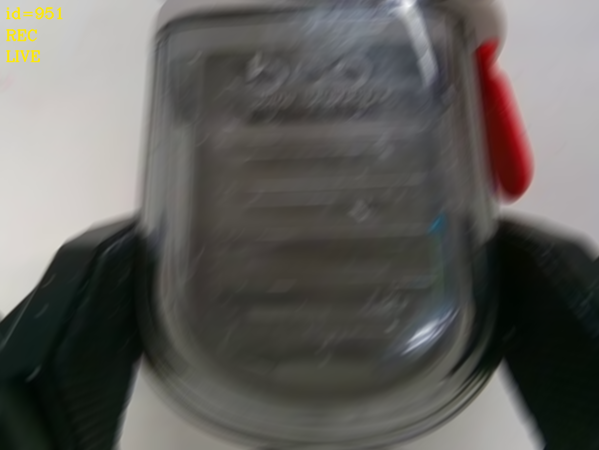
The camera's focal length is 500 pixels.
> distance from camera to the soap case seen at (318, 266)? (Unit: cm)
8.2
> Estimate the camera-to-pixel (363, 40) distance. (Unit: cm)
9.0
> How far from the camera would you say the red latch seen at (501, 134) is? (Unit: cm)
9.8
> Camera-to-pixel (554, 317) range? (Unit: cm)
7.2
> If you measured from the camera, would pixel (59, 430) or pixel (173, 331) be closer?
pixel (59, 430)
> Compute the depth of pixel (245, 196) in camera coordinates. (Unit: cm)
8.6
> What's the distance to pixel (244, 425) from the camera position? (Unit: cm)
8.1
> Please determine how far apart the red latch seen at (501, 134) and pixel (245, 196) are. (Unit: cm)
5.1
